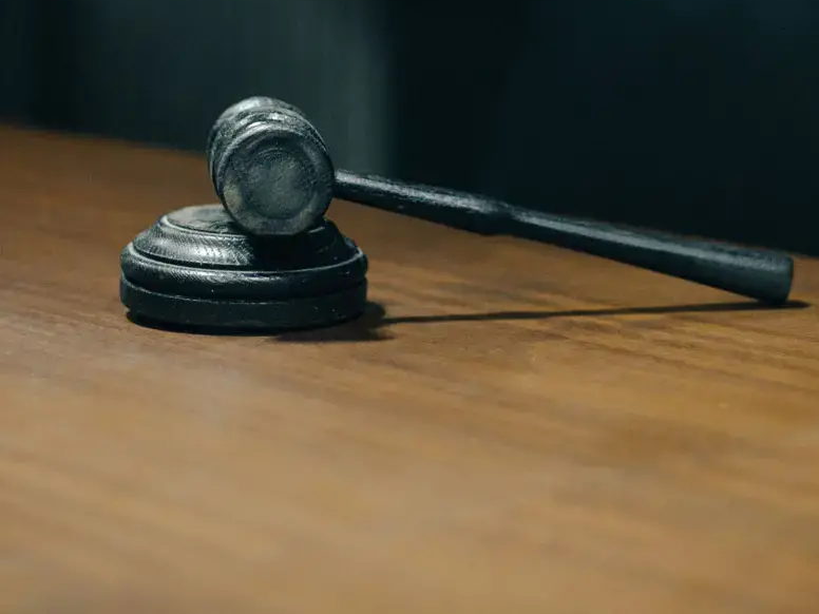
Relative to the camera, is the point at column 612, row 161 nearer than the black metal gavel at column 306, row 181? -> Nope
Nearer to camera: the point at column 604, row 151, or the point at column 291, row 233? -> The point at column 291, row 233
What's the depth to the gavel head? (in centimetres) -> 105.7 cm
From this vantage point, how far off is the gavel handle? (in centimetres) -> 111.2 cm
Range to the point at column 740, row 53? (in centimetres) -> 160.7 cm
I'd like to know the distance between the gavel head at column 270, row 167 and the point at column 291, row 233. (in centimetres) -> 2.8 cm
